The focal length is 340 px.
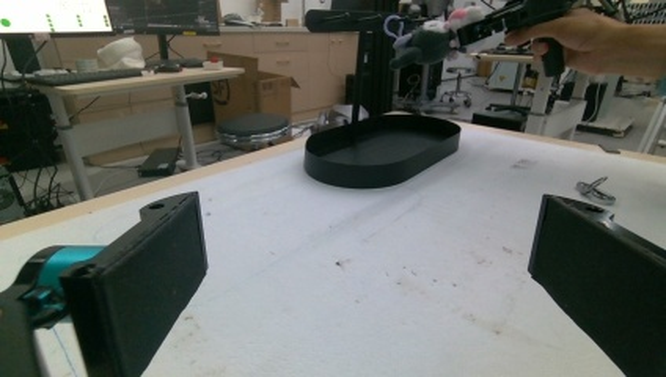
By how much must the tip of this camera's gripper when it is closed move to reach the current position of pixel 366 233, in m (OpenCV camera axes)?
(0.021, 0.034, 0.203)

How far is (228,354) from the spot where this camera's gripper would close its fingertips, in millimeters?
142

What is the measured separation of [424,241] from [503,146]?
1.101 ft

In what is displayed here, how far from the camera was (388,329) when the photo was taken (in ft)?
0.703

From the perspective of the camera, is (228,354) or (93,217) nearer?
(228,354)

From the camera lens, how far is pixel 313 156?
417 millimetres

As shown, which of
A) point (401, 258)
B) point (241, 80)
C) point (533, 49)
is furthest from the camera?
point (241, 80)

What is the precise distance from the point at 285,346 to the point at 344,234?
130mm

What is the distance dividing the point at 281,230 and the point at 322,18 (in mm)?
259

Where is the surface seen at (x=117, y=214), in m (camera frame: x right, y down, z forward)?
(-0.225, 0.027, 0.351)

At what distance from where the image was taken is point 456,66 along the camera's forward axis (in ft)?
14.591

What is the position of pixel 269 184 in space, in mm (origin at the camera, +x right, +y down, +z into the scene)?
(-79, -5, 418)

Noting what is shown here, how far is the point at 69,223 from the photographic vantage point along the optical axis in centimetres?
33.3

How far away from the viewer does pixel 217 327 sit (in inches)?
8.47

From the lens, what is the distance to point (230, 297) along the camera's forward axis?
0.240 meters

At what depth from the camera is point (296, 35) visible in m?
2.909

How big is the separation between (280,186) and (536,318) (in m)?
0.287

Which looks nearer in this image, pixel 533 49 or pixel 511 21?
pixel 511 21

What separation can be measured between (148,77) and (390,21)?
4.195ft

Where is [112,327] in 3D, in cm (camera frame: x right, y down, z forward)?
(-3.5, 2.2, 5.4)

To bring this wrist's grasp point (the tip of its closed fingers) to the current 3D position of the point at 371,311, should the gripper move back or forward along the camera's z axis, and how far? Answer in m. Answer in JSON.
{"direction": "forward", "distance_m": 0.114}

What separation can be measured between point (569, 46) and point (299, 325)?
45.2cm

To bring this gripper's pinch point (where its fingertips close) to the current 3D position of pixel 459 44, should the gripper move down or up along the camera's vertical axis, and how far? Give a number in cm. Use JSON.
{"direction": "up", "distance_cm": 20.1}

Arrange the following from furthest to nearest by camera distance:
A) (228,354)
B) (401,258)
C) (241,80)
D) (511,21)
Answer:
(241,80)
(511,21)
(401,258)
(228,354)

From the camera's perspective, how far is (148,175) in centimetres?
215.9

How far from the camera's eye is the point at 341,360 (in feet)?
0.636

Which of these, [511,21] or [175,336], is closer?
[175,336]
